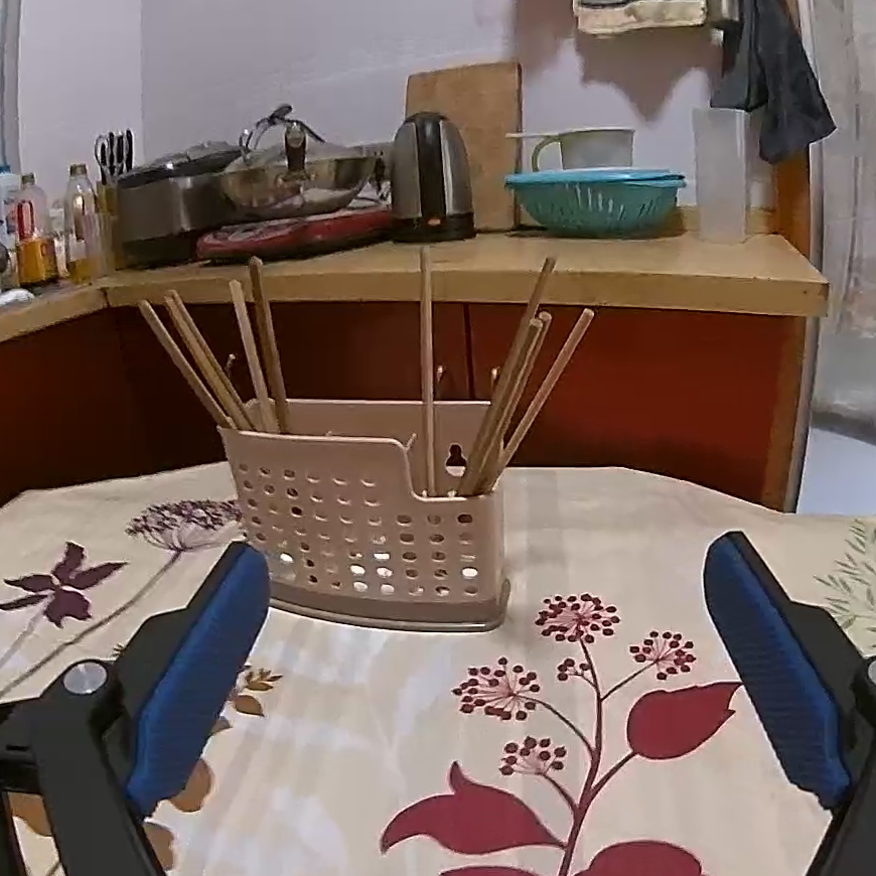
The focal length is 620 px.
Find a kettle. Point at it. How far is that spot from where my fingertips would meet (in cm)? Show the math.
Where the fingertips would meet: pixel (489, 554), depth ≈ 12.9 cm
Kettle: pixel (430, 202), depth ≈ 100.2 cm
Forward = object depth - fingertip depth = 100.2 - 12.9 = 87.3 cm
Right of the fingertips ≈ -9.2 cm
Down from the fingertips ≈ -34.0 cm
Distance = sqrt(forward^2 + right^2 + down^2) = sqrt(87.3^2 + (-9.2)^2 + (-34.0)^2) = 94.1 cm
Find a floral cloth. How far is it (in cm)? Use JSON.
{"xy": [548, 812], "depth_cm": 25.4}
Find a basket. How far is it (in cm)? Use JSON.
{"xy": [346, 525], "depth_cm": 38.1}
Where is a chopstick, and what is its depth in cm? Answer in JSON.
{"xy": [268, 356], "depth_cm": 35.5}
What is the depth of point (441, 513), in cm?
36.9
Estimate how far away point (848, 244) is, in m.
1.216
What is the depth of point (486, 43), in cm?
114.9
